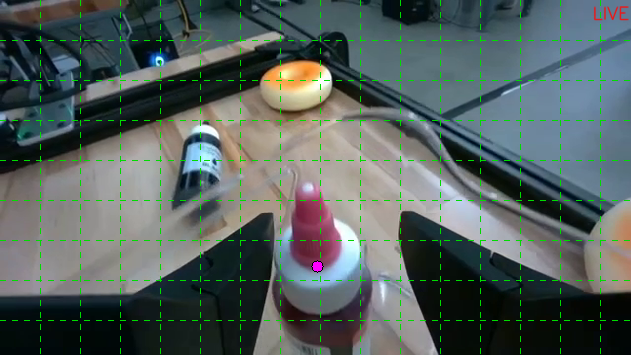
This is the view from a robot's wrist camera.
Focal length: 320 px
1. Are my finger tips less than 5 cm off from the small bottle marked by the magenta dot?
Yep.
